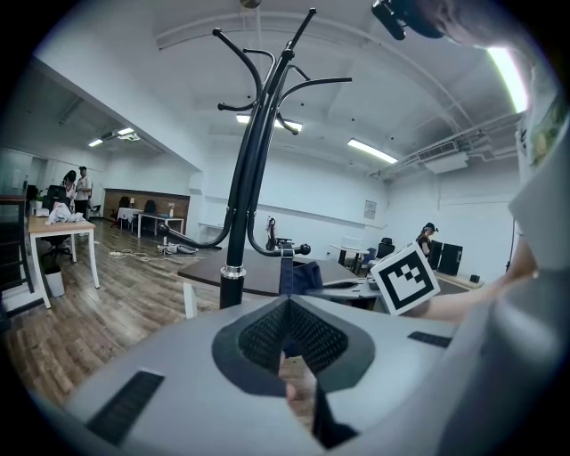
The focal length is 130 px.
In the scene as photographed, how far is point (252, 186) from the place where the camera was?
24.4cm

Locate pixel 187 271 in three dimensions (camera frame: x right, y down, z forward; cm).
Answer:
(-51.7, 23.1, 59.9)

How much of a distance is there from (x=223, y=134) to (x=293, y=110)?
1.987 metres

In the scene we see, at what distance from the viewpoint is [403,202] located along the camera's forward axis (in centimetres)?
306.5

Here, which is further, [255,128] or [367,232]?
[367,232]

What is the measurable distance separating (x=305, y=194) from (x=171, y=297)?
3442mm

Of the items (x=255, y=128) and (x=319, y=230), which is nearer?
(x=255, y=128)

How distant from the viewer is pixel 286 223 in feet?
11.668

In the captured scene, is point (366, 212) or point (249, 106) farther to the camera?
point (366, 212)

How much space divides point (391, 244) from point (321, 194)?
8.029ft

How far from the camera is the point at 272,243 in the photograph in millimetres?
3030

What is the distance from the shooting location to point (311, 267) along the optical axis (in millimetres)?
225

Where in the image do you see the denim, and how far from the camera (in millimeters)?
[300,276], 227 millimeters

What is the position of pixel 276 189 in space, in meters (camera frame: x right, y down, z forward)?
(-0.239, -1.019, 3.480)

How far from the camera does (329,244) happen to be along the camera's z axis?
361.6 centimetres

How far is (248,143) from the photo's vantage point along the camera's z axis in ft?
0.763

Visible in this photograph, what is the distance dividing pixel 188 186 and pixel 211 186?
72.7cm

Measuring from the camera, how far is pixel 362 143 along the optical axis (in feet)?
6.917
